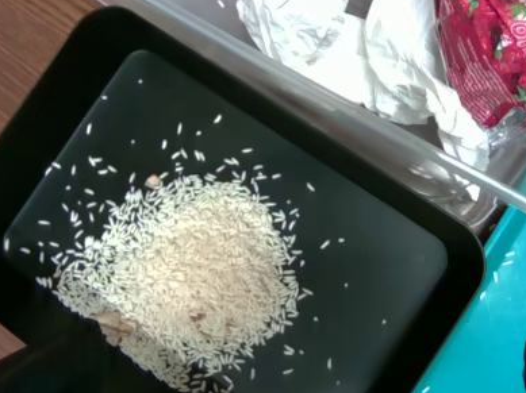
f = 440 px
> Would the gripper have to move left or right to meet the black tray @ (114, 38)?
left
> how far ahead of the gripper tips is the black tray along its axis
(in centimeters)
21.8 cm
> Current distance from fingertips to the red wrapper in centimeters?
17.5 cm
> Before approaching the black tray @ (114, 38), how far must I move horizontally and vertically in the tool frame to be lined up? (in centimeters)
12.9 cm left and 3.6 cm up
